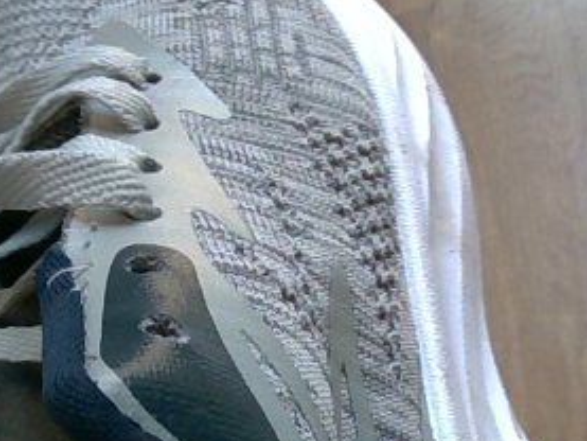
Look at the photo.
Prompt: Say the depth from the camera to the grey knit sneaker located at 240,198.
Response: 12.7 cm.

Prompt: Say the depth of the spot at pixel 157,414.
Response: 8.0 cm.

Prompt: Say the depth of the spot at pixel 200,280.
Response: 10.0 cm.

